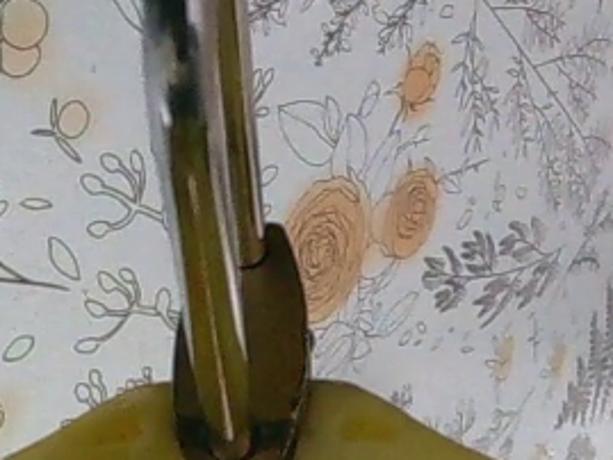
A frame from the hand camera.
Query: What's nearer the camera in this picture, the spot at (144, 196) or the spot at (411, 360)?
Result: The spot at (144, 196).
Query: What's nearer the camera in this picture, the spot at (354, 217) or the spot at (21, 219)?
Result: The spot at (21, 219).
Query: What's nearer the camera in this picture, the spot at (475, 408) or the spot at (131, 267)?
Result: The spot at (131, 267).
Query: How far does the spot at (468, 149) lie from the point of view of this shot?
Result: Around 27.6 cm.
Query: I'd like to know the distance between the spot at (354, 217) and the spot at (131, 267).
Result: Around 7.7 cm.
